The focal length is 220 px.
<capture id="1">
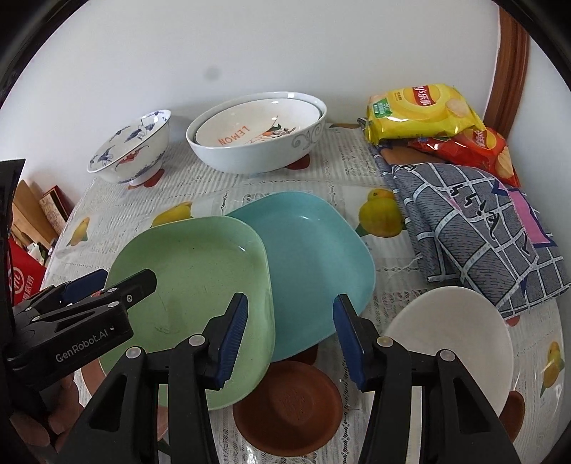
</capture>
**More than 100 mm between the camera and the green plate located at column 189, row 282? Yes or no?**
Yes.

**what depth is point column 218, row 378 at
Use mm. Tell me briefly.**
Estimated at 61 mm.

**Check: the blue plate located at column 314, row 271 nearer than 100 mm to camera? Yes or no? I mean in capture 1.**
No.

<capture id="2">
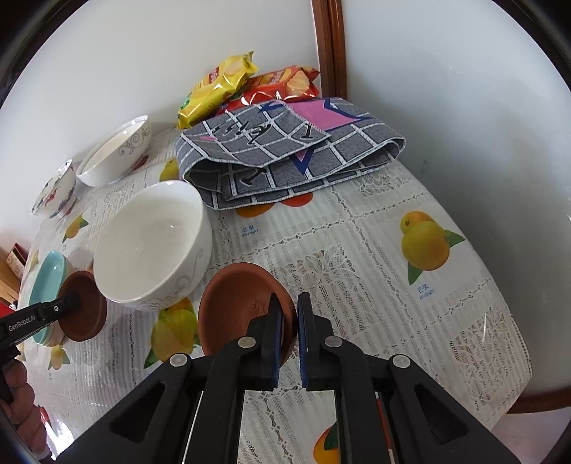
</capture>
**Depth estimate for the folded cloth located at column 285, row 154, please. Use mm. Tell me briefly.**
It's about 223 mm away.

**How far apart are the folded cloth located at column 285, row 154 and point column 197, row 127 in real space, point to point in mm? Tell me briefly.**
It comes to 167 mm.

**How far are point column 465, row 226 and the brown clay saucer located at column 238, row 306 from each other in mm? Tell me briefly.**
roughly 375 mm

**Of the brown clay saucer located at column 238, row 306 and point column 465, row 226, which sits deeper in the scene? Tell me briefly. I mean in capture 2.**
Point column 465, row 226 is further away.

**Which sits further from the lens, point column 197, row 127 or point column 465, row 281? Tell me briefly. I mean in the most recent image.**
I'd go with point column 197, row 127.

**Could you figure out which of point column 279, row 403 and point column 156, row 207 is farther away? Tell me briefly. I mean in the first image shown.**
Point column 156, row 207 sits farther back.

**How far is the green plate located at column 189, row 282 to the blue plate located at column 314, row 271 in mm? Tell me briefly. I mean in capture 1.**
Just about 107 mm.

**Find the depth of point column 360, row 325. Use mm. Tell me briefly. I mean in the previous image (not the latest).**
Estimated at 84 mm.

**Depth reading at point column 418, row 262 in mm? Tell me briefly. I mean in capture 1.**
188 mm from the camera.

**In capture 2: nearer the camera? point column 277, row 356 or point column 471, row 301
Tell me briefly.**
Point column 277, row 356 is the nearer one.

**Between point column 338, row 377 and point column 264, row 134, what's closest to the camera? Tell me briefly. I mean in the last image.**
Point column 338, row 377 is in front.

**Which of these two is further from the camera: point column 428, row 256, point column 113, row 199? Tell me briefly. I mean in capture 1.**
Point column 113, row 199, by depth.

